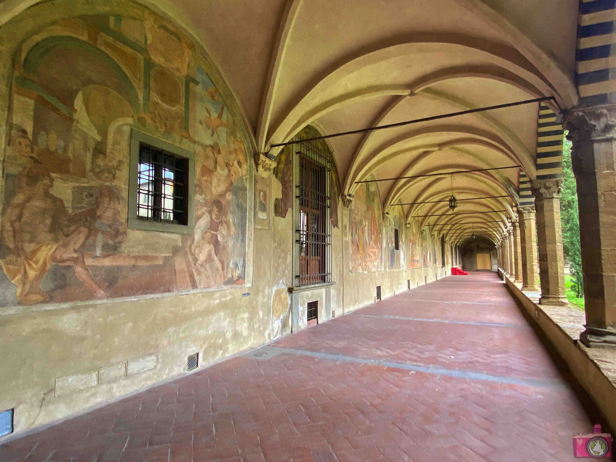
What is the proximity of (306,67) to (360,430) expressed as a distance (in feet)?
19.6

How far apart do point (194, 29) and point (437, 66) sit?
4694 millimetres

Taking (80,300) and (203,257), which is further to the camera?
(203,257)

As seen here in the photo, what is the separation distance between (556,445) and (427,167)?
13246mm

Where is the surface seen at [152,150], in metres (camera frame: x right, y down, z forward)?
(-2.14, -1.11, 4.62)

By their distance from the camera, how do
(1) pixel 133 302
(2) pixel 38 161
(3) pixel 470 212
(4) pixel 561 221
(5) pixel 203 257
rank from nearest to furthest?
(2) pixel 38 161, (1) pixel 133 302, (5) pixel 203 257, (4) pixel 561 221, (3) pixel 470 212

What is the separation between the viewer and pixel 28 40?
325cm

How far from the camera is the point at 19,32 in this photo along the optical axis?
319cm

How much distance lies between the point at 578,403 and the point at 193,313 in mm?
4825

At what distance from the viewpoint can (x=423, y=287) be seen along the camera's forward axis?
21.5 meters

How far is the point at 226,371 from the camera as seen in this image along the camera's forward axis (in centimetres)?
491

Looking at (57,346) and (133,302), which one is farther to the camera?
(133,302)

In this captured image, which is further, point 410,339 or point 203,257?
point 410,339

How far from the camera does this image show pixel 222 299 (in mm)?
5531

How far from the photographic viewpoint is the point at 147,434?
10.0 ft

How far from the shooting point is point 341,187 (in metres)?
10.8

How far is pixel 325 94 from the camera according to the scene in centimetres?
738

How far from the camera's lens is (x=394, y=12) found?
210 inches

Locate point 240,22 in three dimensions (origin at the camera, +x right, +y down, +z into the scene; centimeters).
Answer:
(-109, -336, 543)

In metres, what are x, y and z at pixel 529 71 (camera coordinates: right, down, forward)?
(3.27, -2.35, 4.98)

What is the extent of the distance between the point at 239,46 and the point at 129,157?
2.97 m

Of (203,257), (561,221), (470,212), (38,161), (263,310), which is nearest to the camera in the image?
(38,161)

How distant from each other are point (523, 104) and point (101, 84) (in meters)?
7.58
